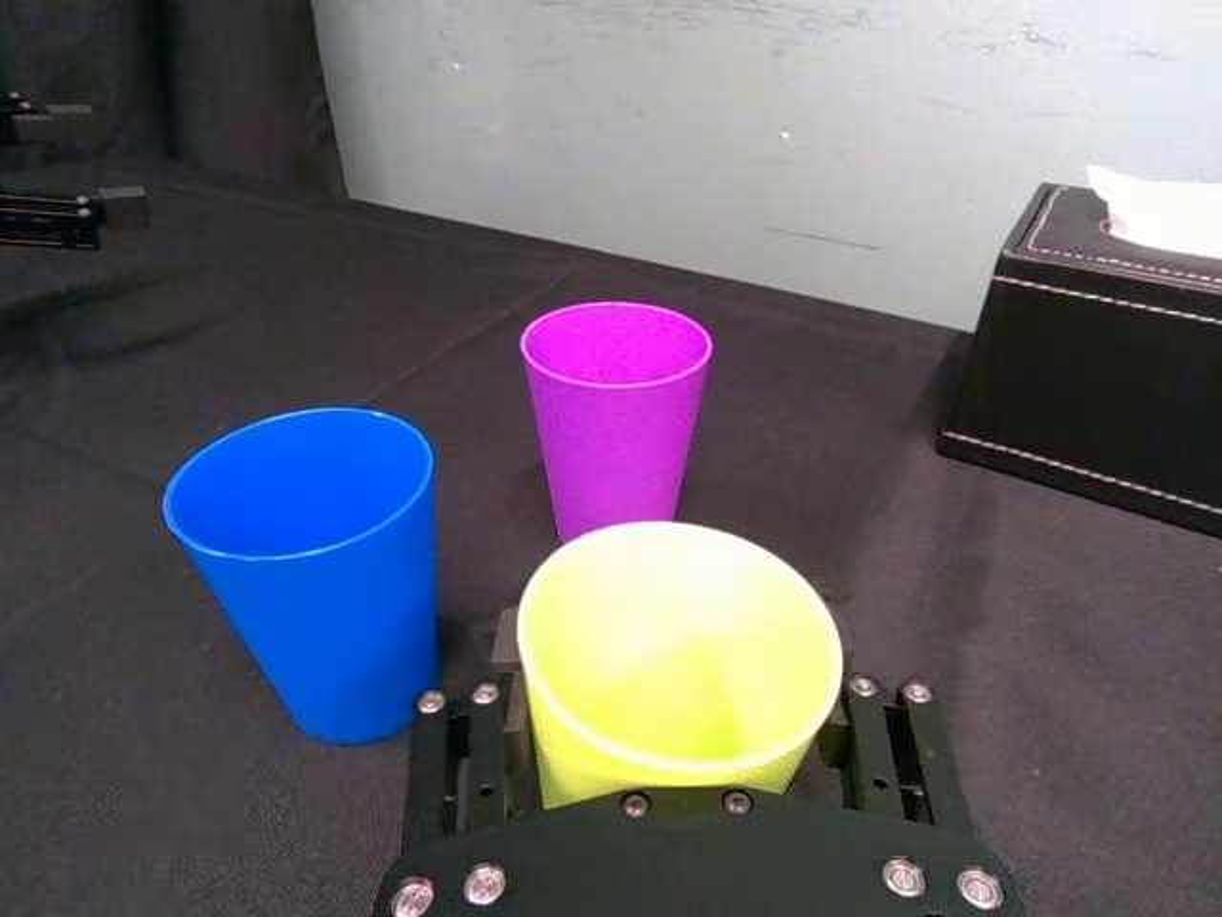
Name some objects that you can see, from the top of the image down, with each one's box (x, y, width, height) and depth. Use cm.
black tissue box: [938, 185, 284, 350]; 29.0 cm
purple cup: [521, 302, 193, 239]; 22.6 cm
blue cup: [162, 409, 277, 334]; 22.5 cm

